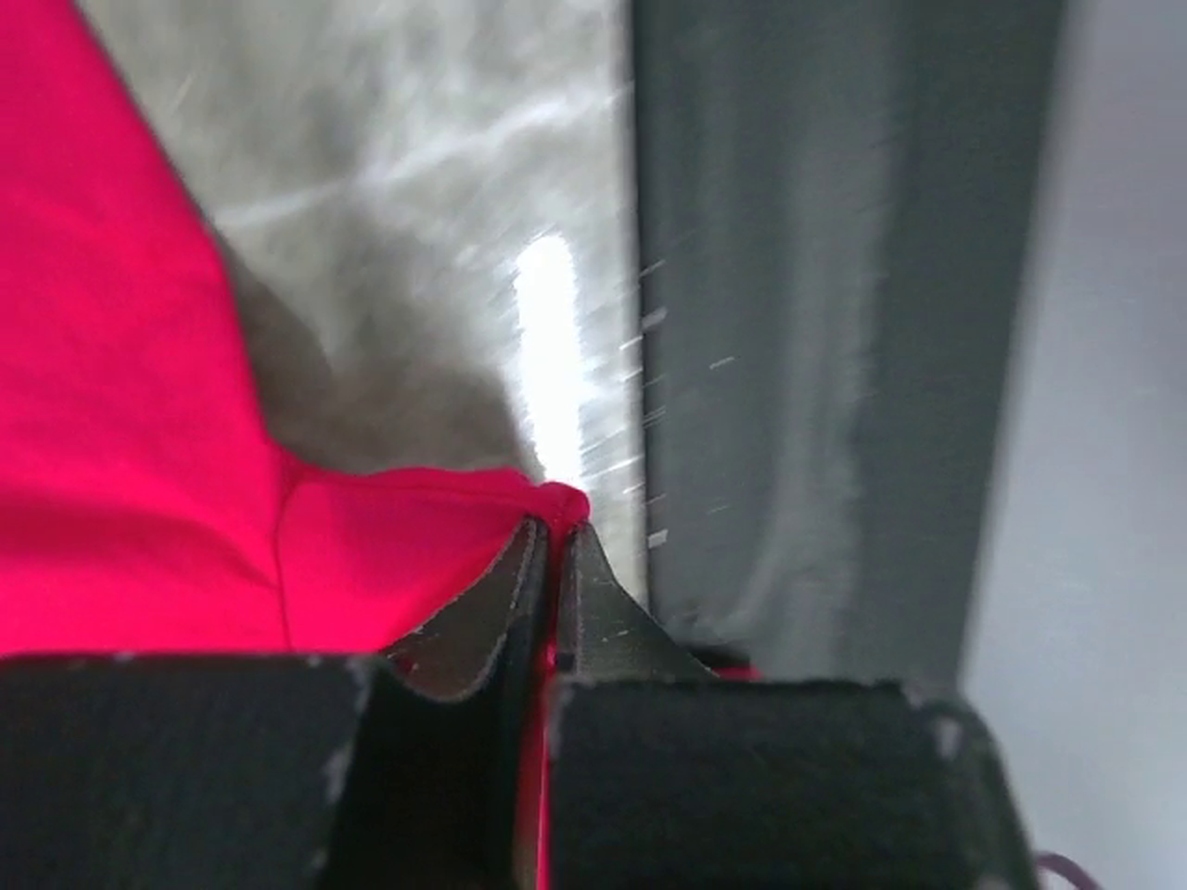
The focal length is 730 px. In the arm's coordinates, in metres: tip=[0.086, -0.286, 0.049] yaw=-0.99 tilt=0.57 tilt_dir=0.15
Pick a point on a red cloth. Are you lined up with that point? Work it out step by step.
Red cloth: pixel (162, 529)
Spot straight below the gripper: (526, 458)
Error right in the picture: about -0.085 m
Error up in the picture: about -0.006 m
Picture right, in the arm's axes = (cos(yaw), sin(yaw)) = (cos(-0.99), sin(-0.99)) = (0.549, -0.836)
Picture up, in the arm's axes = (-sin(yaw), cos(yaw)) = (0.836, 0.549)
Move = error right * picture right + error up * picture up = -0.085 * (0.549, -0.836) + (-0.006) * (0.836, 0.549) = (-0.052, 0.068) m
Target = tip + move = (0.086, -0.286) + (-0.052, 0.068) = (0.034, -0.218) m
Length of the move = sqrt((-0.052)^2 + 0.068^2) = 0.086 m
Lined up (within 0.02 m)? 0.086 >= 0.02, so no
